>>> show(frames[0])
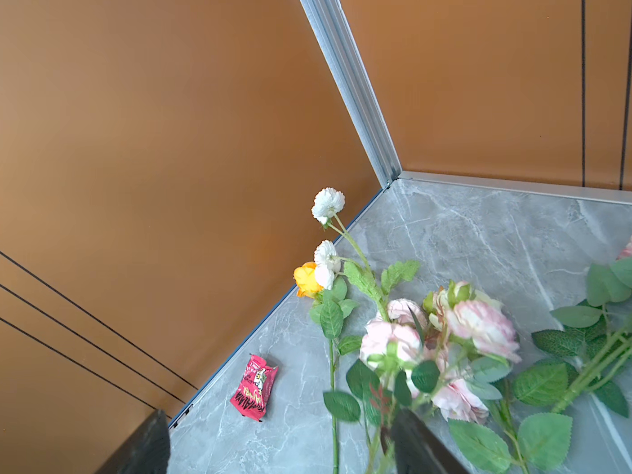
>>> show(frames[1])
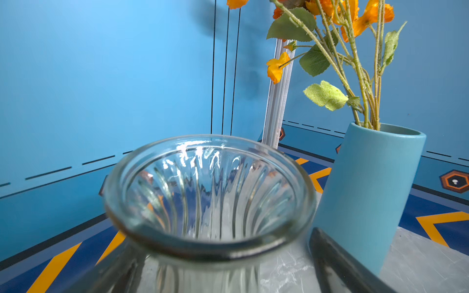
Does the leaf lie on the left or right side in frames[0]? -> right
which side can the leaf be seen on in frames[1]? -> right
